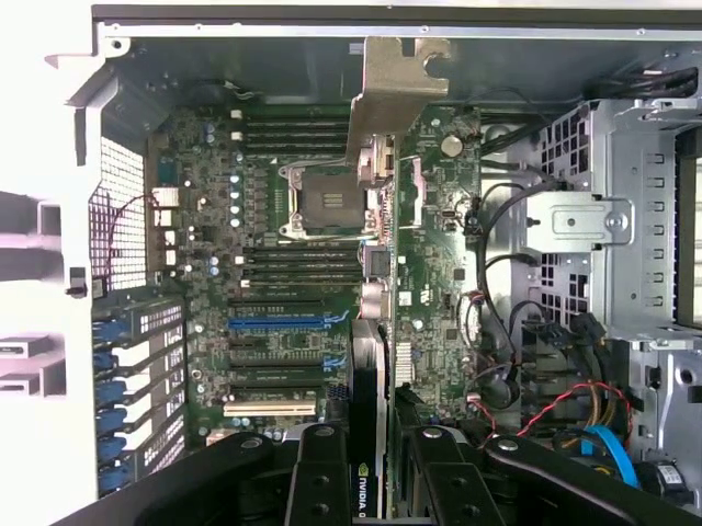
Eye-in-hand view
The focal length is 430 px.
**How much distance separates the camera from the surface at [674, 236]?**
343 mm.

**How far is the motherboard at [296, 274] from where the picture was taken?**
412 mm.

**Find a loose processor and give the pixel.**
Not visible.

**I'm checking: the surface at [43, 272] further than 610 mm from the camera? True or false?**
False.

**Is the camera more than 60 mm away from the gpu at [375, 384]? True or false?**
True.

